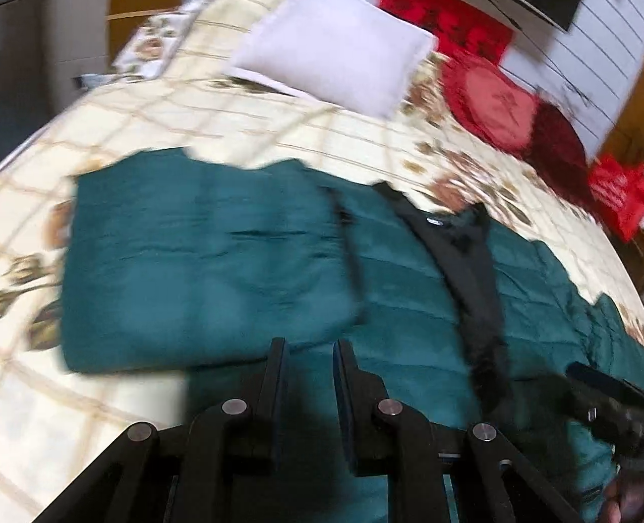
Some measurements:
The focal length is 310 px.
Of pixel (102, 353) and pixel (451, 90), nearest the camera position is pixel (102, 353).
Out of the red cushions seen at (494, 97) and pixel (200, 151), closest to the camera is pixel (200, 151).
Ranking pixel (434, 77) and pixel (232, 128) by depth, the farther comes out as pixel (434, 77).
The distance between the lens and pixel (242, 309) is 0.180 m.
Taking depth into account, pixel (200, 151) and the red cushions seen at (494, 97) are 0.972 m apart.
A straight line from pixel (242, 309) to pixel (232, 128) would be 0.356 m long.
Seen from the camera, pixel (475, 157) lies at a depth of 0.635 m.
